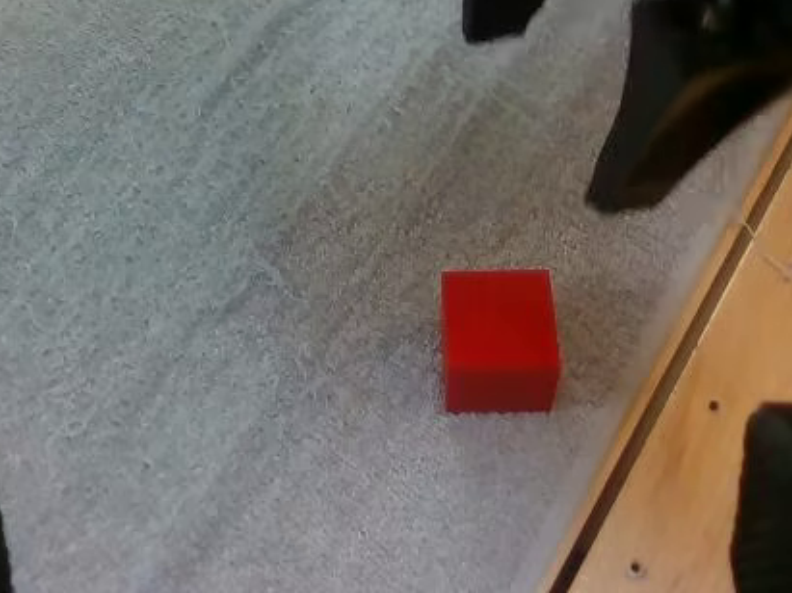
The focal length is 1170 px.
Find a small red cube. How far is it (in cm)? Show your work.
Position in the image: (500, 332)
Endpoints: (499, 273), (502, 411)
Span in the image = √((502 − 499)² + (411 − 273)²) = 138 px
Real span ≈ 5.2 cm
Distance from the camera = focal length × real span / span in the image = 1170 × 5.2 / 138 = 44.1 cm
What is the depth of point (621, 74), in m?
0.529
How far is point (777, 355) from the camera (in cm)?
45.0
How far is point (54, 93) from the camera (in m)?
0.546
